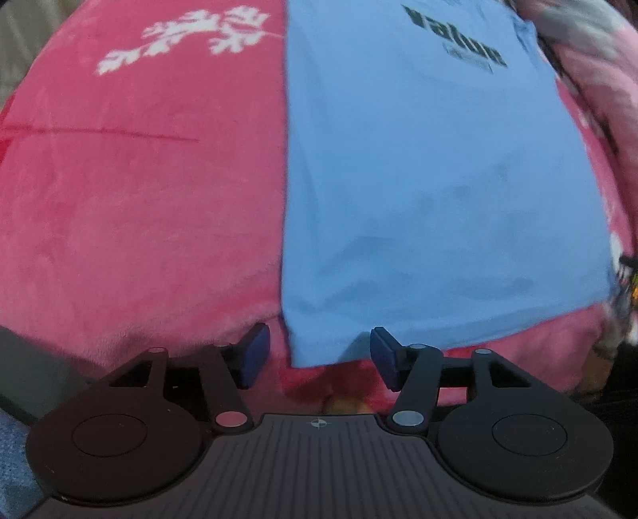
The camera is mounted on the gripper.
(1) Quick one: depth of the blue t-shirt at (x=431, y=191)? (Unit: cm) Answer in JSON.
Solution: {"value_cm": 18.0}
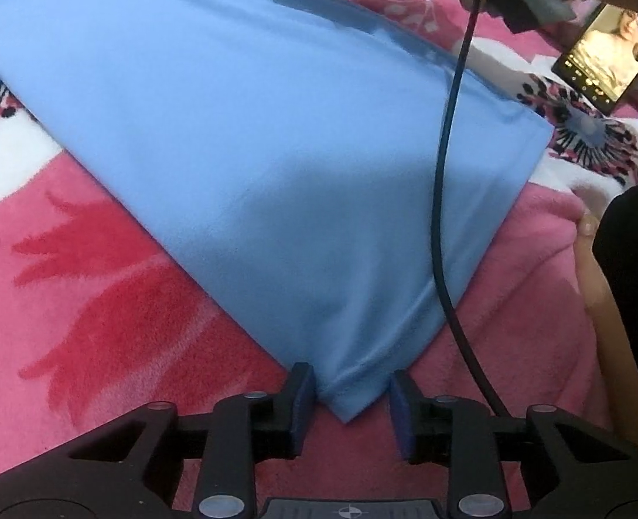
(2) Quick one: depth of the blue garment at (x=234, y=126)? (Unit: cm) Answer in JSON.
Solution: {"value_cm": 20.2}
